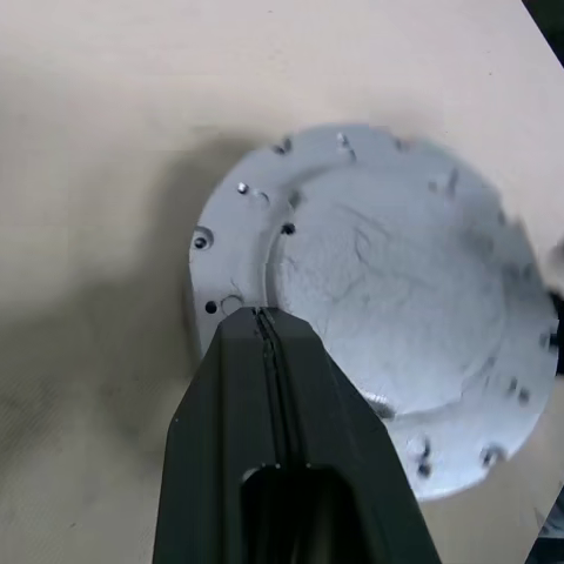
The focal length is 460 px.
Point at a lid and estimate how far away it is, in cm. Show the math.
Location: (394, 295)
Endpoints: (219, 185), (547, 400)
Size in pixels = √((547 - 219)² + (400 - 185)²) = 392 px
Real size ≈ 10.0 cm
Depth = focal length · real size / size in pixels = 460 · 10.0 / 392 = 11.7 cm
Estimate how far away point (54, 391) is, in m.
0.107
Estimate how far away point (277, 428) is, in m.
0.062
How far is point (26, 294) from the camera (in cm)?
11.0
